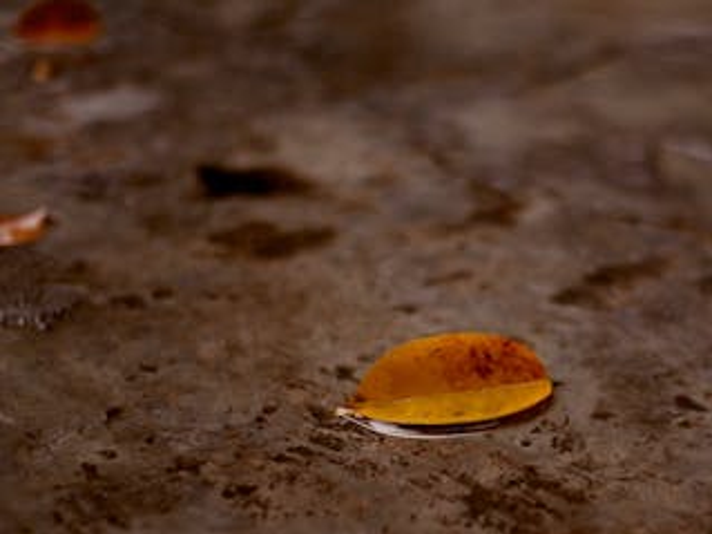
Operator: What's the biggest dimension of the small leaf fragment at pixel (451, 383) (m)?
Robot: approx. 0.048 meters
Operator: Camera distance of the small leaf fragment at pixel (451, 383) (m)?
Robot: approx. 0.398 meters
